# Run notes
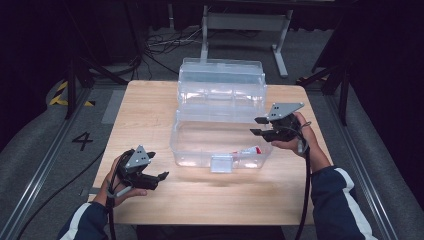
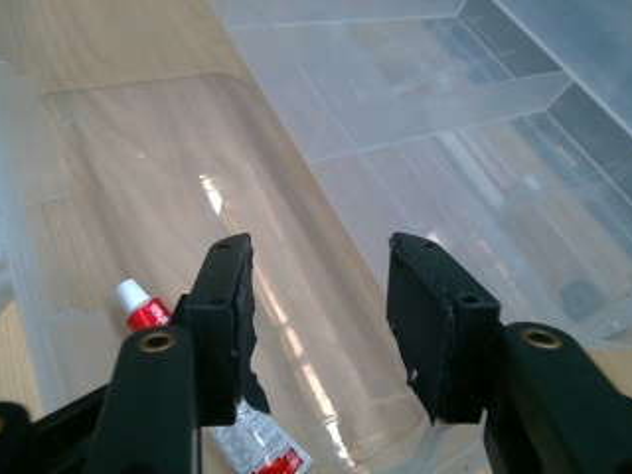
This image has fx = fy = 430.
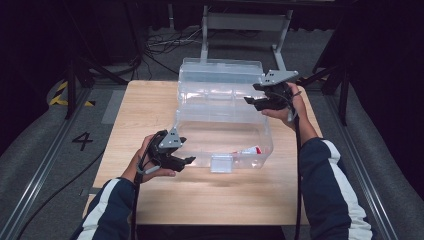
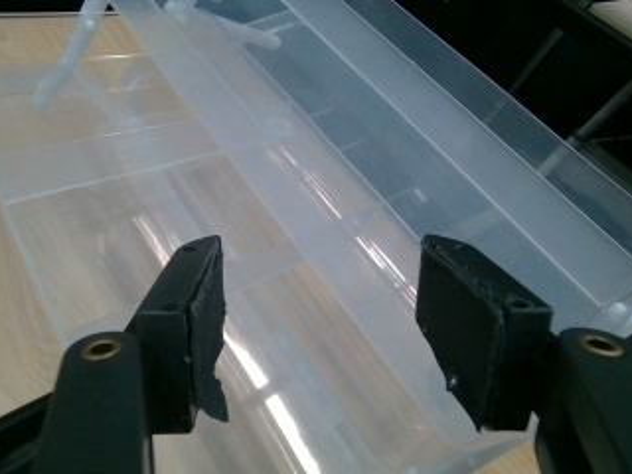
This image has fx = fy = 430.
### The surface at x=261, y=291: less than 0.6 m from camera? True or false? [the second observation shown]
True.

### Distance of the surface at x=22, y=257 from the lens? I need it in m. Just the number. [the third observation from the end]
0.139

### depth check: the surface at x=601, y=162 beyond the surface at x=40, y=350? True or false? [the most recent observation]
True.

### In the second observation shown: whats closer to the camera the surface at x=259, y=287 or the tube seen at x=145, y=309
tube seen at x=145, y=309

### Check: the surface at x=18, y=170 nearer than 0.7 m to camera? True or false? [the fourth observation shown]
True.

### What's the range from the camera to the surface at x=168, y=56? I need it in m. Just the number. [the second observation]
0.349

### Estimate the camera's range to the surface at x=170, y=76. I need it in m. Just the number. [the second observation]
0.338

